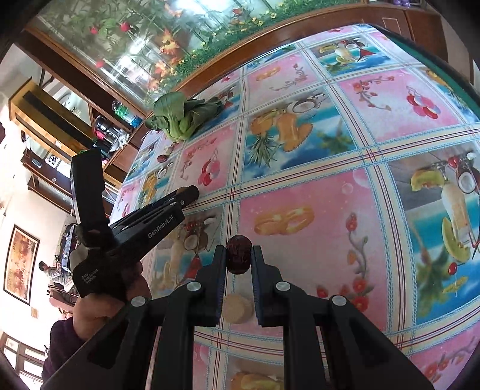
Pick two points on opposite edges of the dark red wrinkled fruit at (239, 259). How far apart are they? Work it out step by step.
Physical size ≈ 2.6 cm
Opposite edges: (239, 235), (239, 274)
Apparent size = 274 - 235 = 39 px
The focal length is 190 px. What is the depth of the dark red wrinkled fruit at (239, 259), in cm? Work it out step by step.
Distance from the camera = focal length · physical size / apparent size = 190 · 2.6 / 39 = 12.7 cm
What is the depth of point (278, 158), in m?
0.182
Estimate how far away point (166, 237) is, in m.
0.236
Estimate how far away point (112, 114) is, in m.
1.143
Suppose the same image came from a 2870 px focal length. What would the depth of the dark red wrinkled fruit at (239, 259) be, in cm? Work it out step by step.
Distance from the camera = focal length · physical size / apparent size = 2870 · 2.6 / 39 = 191.3 cm
